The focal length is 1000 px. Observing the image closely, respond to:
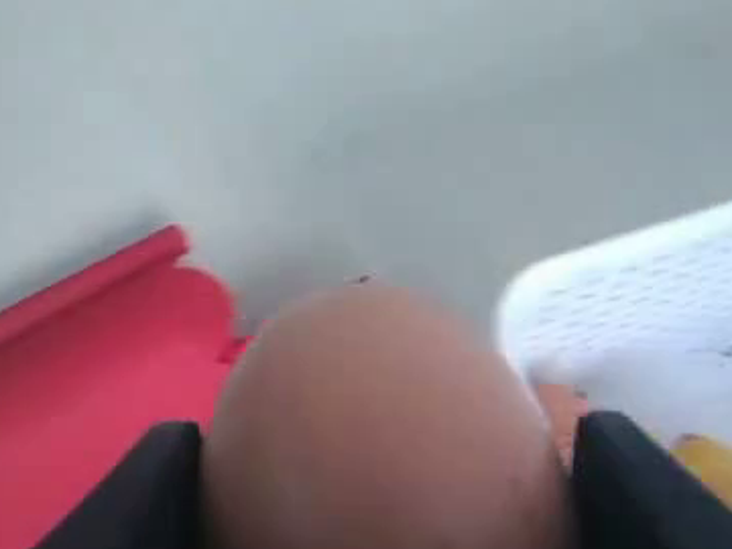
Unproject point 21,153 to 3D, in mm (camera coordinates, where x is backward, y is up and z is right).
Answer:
(-332, 40, -114)

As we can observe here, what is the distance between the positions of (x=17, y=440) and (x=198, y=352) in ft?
0.178

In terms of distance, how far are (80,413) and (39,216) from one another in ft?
0.235

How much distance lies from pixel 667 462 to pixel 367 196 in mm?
240

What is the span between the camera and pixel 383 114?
1.151 ft

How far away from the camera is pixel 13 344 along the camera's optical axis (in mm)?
297

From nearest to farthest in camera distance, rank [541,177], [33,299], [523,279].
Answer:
[523,279] → [33,299] → [541,177]

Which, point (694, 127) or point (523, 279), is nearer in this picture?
point (523, 279)

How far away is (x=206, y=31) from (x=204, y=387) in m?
0.141

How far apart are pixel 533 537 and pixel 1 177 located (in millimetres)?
270

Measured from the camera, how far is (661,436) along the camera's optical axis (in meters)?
0.301

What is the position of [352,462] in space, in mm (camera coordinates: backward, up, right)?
(-99, -18, -1)

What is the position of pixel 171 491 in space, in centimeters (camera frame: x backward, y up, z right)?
(-10.3, -2.2, -2.0)

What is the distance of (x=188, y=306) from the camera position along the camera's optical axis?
29.5 centimetres

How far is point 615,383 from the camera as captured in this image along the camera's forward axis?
307mm

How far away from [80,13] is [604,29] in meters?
0.195

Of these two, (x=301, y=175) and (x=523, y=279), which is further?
(x=301, y=175)

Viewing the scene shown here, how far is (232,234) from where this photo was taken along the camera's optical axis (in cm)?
32.5

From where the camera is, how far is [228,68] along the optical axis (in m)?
0.354

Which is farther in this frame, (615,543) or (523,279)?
(523,279)

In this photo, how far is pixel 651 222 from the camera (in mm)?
340

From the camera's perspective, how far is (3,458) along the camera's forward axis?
0.282 metres

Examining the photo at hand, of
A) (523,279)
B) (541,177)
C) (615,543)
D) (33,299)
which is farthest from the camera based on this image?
(541,177)
